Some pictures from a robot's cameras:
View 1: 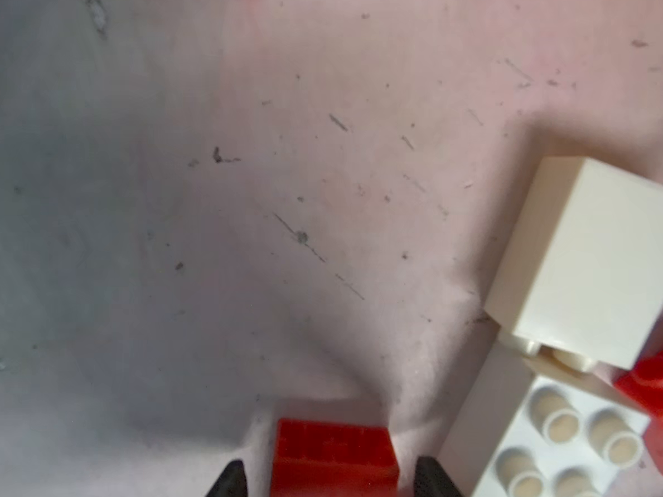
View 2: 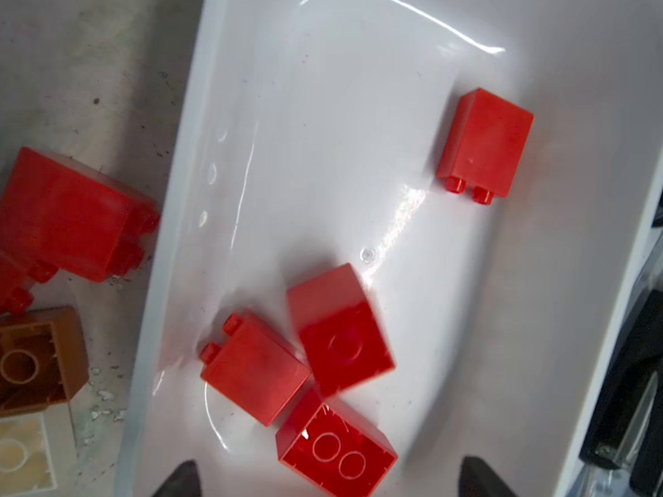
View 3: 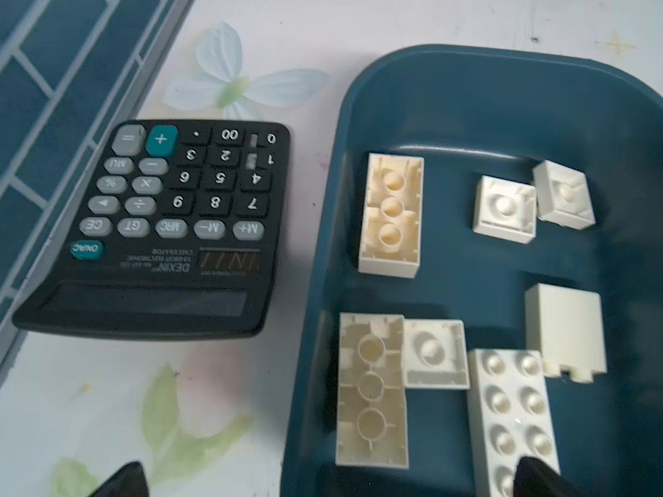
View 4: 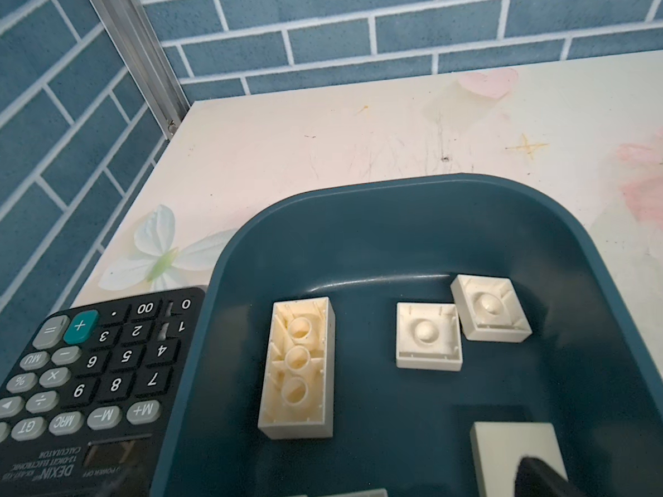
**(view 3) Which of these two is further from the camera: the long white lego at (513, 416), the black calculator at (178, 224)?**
The black calculator.

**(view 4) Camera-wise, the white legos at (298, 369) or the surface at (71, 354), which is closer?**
The white legos at (298, 369).

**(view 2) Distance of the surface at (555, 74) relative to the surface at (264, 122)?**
~13.0 cm.

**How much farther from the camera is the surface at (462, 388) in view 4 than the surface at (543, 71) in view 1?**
10.0 cm.

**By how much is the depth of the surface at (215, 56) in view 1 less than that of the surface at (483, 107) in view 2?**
8.4 cm.

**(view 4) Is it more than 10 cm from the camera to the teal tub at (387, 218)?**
Yes.

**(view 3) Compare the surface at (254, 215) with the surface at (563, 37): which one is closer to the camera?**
The surface at (254, 215).

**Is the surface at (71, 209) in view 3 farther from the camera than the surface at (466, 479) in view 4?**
Yes.

